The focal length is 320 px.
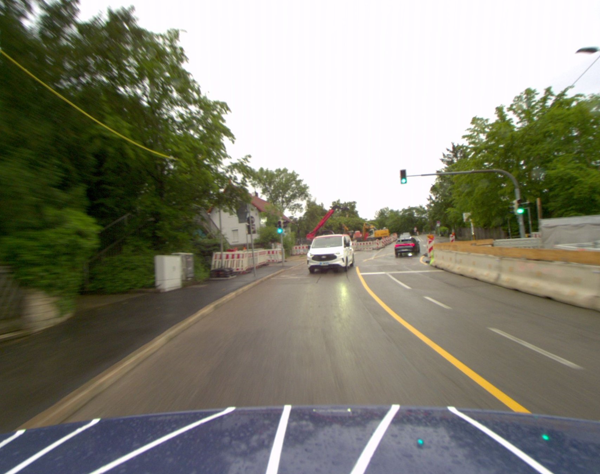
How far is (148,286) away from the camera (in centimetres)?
1041

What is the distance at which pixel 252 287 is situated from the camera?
1176cm

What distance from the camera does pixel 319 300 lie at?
27.9 ft

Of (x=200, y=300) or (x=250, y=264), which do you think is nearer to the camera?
(x=200, y=300)

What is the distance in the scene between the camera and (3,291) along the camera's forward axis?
5892 millimetres

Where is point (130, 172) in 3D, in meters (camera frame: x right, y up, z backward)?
(-7.08, 2.67, -13.06)

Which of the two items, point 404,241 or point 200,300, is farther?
point 404,241

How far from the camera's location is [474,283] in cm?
1025

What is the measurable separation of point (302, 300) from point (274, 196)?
178 feet

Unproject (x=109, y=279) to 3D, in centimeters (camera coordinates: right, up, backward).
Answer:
(-655, -145, -1064)

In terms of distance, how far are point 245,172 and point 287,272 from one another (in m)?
6.56

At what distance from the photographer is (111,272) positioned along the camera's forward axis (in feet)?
34.9

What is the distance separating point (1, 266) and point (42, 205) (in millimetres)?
1260

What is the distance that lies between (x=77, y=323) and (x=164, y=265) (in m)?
3.81

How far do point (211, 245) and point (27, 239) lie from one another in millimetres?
11111

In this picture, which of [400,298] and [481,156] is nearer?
[400,298]

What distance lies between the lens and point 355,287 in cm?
1065

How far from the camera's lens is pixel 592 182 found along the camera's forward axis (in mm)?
17938

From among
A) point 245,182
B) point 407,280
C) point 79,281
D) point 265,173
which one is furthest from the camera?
point 265,173

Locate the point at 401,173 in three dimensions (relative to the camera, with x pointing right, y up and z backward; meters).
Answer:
(6.67, 4.13, -21.48)

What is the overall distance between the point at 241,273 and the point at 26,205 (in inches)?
458

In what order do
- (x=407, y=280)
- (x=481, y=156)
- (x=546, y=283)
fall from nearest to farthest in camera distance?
(x=546, y=283) → (x=407, y=280) → (x=481, y=156)

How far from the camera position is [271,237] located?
29320 mm
